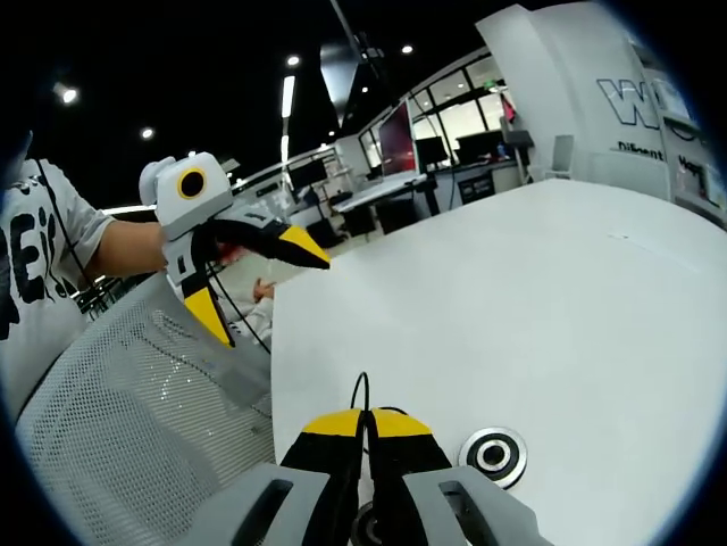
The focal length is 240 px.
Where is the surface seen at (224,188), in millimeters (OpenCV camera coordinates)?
(-130, -92, 179)

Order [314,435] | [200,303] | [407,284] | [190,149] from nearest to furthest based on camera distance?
1. [314,435]
2. [200,303]
3. [407,284]
4. [190,149]

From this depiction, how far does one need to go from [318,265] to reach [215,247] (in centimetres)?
12.9

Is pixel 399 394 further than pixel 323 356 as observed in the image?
No

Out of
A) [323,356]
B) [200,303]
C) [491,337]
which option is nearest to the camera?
[200,303]

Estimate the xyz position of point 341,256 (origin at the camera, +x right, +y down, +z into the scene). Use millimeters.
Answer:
(-59, -75, 560)

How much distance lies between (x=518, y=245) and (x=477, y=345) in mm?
228

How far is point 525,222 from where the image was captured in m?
0.397

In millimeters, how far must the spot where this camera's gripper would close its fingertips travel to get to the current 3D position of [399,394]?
66

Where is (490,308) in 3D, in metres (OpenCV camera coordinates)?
(0.132, 0.022, 0.233)

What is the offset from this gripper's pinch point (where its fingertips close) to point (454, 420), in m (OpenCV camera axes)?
(0.059, 0.032, 0.019)

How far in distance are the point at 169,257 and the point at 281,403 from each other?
0.569 ft

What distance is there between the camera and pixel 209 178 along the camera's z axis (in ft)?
0.533

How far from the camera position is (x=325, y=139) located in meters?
4.236

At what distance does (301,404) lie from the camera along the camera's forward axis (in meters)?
0.204

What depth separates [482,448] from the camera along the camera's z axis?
0.334 feet

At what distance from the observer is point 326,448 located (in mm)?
67

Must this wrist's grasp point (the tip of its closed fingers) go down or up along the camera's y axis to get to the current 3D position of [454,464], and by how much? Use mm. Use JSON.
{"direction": "down", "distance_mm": 49}

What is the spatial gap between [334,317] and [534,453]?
0.915 ft

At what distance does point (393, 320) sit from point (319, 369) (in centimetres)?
10.0

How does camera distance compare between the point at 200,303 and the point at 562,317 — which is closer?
the point at 200,303

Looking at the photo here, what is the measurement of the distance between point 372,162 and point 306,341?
4.838 metres

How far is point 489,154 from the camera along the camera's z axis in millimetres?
2006

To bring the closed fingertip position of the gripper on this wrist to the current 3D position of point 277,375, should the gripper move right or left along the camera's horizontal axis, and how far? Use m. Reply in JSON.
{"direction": "left", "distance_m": 0.106}

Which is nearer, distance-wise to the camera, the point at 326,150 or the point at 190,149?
the point at 190,149

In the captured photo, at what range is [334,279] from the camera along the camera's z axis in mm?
447

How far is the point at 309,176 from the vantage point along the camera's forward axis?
122.86 inches
